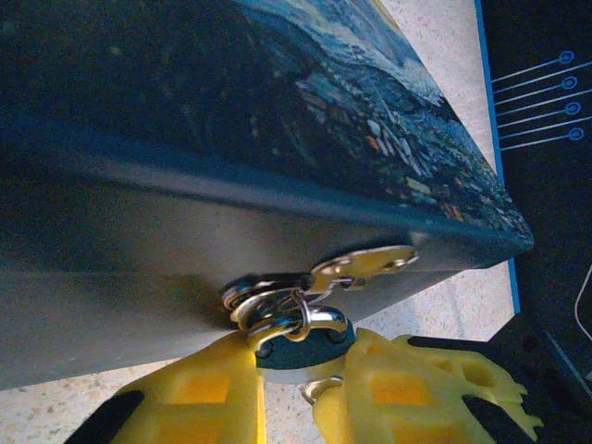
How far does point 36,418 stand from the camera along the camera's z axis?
0.11 m

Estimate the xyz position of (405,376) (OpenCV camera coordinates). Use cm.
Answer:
(2.1, 2.9, 6.8)

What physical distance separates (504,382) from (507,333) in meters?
0.04

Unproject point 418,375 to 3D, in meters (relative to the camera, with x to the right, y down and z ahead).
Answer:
(0.023, 0.029, 0.068)

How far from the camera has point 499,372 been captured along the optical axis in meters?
0.12

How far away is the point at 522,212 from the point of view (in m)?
0.56

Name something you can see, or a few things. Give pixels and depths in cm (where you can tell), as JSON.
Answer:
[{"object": "padlock", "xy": [302, 352], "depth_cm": 7.9}, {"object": "brass hasp", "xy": [365, 266]}]

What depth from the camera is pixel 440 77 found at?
39.4 cm

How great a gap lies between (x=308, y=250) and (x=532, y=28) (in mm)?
657

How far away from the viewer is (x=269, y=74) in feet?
0.23

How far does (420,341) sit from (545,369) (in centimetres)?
4.9

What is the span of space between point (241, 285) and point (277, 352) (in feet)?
0.06

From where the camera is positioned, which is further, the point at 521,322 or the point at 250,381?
the point at 521,322

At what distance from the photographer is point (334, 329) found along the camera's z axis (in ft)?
0.29

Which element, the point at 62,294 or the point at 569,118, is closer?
the point at 62,294

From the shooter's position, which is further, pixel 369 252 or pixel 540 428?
pixel 540 428

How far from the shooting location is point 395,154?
0.09 m

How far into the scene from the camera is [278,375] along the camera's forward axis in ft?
0.23
